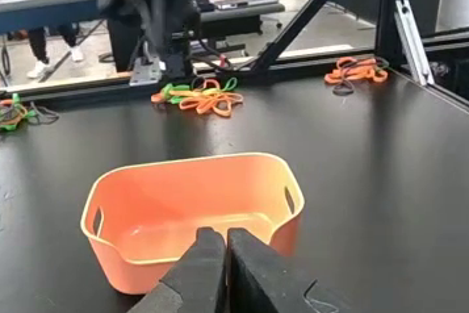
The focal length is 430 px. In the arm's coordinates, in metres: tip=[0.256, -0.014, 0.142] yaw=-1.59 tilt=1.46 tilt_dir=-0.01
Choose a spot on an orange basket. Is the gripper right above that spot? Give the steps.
Orange basket: pixel (154, 200)
Spot straight below the gripper: below the picture
Offset right in the picture ≈ -0.050 m
Offset up in the picture ≈ 0.231 m
Picture right, in the arm's axes = (cos(yaw), sin(yaw)) = (cos(-1.59), sin(-1.59)) = (-0.019, -1.000)
Picture up, in the arm's axes = (-sin(yaw), cos(yaw)) = (1.000, -0.019)
Move = offset right × picture right + offset up × picture up = -0.050 × (-0.019, -1.000) + 0.231 × (1.000, -0.019) = (0.232, 0.046) m
Target = tip + move = (0.256, -0.014) + (0.232, 0.046) = (0.488, 0.032) m
Distance to move = √(0.232² + 0.046²) = 0.237 m
Lined up (within 0.02 m)? 0.237 ≥ 0.02, so no
